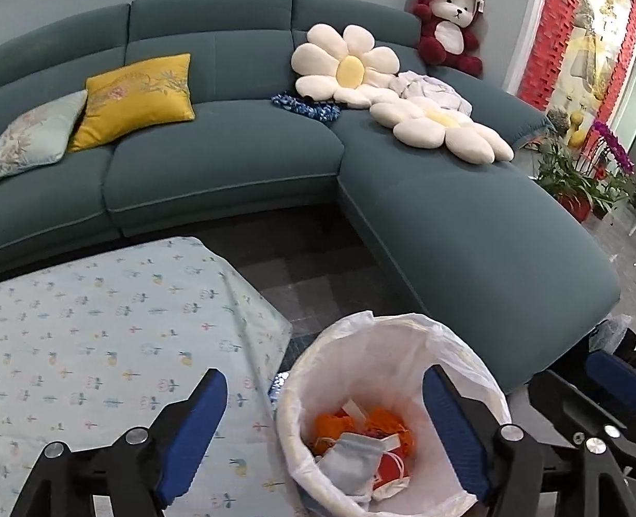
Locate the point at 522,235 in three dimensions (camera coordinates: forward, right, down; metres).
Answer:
(0.659, 0.491, -0.066)

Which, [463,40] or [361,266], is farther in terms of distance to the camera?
[463,40]

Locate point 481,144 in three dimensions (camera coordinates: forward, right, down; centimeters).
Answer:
(81.1, 47.6, -34.3)

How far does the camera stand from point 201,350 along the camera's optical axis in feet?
1.111

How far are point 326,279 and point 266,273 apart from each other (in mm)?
199

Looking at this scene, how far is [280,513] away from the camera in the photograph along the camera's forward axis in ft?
0.728

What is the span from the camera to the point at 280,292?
0.984 m

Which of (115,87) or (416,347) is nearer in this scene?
(416,347)

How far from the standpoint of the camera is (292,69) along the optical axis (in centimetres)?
118.8

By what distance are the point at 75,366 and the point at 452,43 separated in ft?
6.363

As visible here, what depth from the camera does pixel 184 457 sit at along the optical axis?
0.073m

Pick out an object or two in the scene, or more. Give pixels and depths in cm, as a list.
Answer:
- white bag [389, 414]: 45.0 cm
- teal sectional sofa [228, 176]: 81.4 cm
- pale floral cloth [62, 341]: 30.9 cm
- grey pouch [353, 466]: 34.4 cm

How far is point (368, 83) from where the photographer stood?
4.120 ft

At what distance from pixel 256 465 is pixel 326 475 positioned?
0.424 feet

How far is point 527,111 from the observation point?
109.8cm

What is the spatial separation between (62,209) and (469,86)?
1.707m

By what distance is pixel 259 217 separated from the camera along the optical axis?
1.222 meters

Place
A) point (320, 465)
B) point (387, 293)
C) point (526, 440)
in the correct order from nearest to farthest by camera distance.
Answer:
point (526, 440) < point (320, 465) < point (387, 293)
